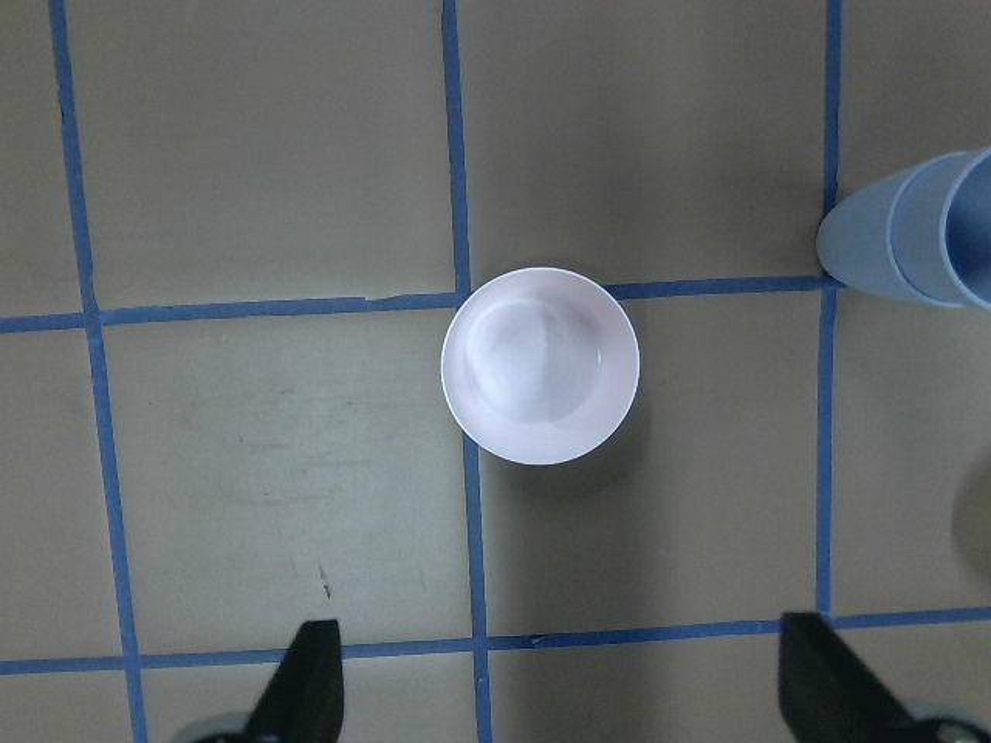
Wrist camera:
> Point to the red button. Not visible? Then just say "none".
none
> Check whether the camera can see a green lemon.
Nope.
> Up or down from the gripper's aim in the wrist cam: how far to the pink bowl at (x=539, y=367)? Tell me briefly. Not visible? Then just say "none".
26 millimeters up in the tool frame.
